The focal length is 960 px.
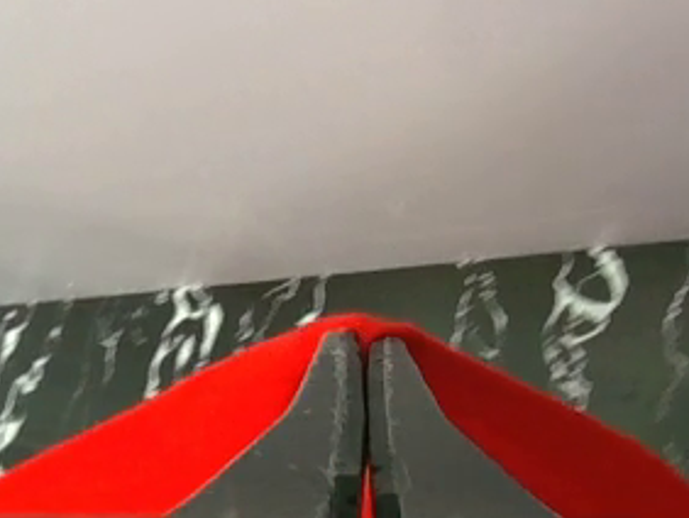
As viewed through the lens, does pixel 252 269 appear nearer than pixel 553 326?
No

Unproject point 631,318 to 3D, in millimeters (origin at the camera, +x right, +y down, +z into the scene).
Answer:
(98, 20, 325)

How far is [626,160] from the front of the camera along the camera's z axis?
28.2 cm

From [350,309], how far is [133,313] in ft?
0.503

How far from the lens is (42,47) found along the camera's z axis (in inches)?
11.24

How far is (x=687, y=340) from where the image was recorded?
309 millimetres

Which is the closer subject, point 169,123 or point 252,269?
point 169,123

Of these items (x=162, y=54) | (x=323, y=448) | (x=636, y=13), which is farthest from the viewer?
(x=162, y=54)

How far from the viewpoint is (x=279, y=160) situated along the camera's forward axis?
12.89 inches

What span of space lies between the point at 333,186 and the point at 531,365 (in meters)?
0.095

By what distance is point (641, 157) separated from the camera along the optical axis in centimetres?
27.9

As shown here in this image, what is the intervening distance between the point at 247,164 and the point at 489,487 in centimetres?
25.8

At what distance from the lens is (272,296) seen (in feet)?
1.470

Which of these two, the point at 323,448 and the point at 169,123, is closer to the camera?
the point at 323,448

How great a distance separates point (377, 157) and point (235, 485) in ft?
0.748

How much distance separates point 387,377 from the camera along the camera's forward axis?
12.5 cm

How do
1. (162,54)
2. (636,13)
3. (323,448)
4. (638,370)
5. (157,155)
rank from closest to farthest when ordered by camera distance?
(323,448)
(636,13)
(162,54)
(638,370)
(157,155)

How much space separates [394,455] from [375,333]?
0.177 feet

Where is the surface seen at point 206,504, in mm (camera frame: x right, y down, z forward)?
(-12, 22, 87)

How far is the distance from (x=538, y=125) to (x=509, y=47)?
1.55 inches

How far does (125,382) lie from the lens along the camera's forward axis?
1.610 feet

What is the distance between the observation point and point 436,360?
15.0 centimetres

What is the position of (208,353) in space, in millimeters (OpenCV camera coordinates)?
(-64, 44, 459)
